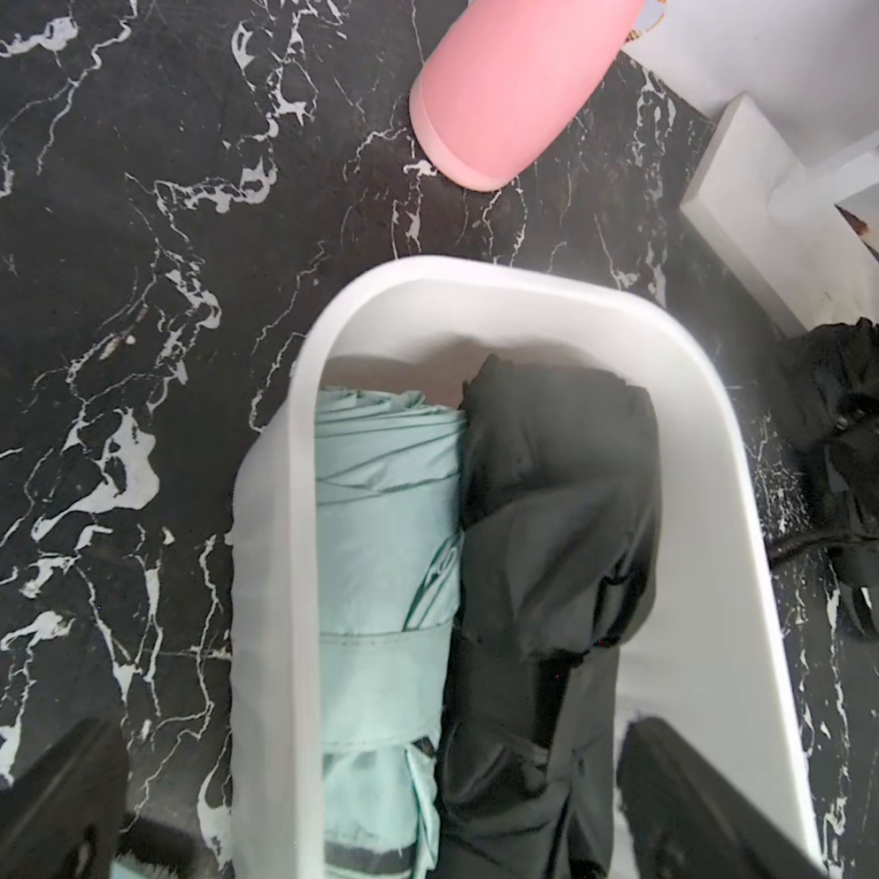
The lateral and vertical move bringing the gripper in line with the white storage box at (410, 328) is 1.0 cm to the right and 2.7 cm up.
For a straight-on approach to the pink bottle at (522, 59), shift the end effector 7.0 cm to the right and 10.1 cm up.
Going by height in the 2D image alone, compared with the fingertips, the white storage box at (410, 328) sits higher.
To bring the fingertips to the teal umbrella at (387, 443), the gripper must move 0.2 cm to the right, 0.0 cm up and 9.3 cm forward.
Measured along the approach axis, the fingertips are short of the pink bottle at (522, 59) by 26.6 cm.
